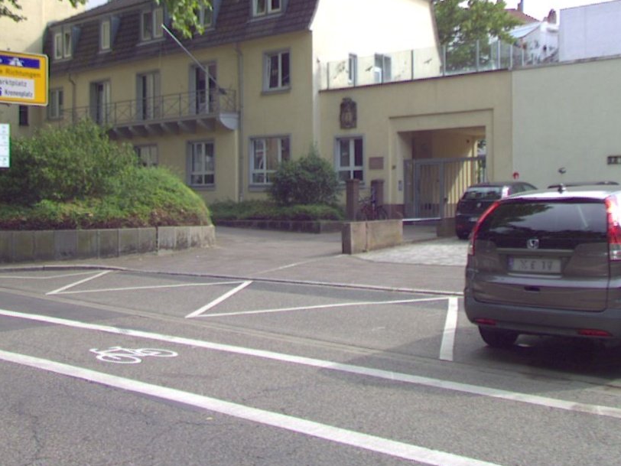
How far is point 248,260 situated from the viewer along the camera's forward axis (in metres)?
18.0

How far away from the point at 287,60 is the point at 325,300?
21.3 metres

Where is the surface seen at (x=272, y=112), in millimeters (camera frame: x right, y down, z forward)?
(-1486, -4583, 29589)

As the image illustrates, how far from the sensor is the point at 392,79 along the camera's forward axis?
33153 mm

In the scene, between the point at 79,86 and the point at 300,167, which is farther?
the point at 79,86

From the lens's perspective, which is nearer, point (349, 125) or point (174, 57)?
point (349, 125)

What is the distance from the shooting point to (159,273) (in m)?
16.7

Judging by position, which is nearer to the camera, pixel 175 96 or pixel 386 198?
pixel 386 198

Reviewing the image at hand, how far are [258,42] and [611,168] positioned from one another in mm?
14107

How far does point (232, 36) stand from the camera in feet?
101

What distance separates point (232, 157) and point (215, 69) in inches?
149

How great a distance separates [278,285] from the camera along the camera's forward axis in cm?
1427

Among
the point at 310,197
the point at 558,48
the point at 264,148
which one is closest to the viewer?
the point at 310,197

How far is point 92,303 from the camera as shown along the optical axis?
1234 cm

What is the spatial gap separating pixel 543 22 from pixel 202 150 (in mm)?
39654

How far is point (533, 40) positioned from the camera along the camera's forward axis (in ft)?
197

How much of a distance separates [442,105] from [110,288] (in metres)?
15.0

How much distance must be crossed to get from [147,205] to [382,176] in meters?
10.5

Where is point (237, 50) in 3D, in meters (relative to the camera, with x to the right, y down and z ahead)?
(-2.99, -7.23, 30.60)

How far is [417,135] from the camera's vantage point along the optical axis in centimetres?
2936

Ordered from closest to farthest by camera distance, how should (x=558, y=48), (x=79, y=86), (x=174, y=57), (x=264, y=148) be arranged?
(x=264, y=148)
(x=174, y=57)
(x=79, y=86)
(x=558, y=48)

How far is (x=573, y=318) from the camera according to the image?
6.79 m

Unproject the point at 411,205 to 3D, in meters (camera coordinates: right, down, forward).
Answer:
(3.52, -0.97, 27.31)
